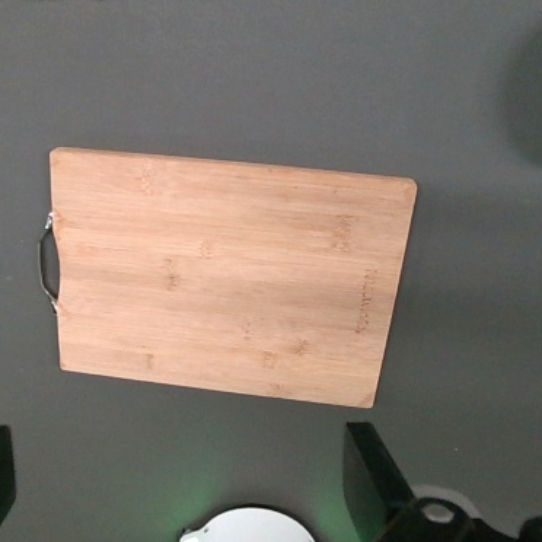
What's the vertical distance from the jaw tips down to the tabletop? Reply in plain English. I'd estimate 37.6 cm.
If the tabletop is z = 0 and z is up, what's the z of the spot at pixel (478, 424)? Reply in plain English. It's 0.0 cm up.
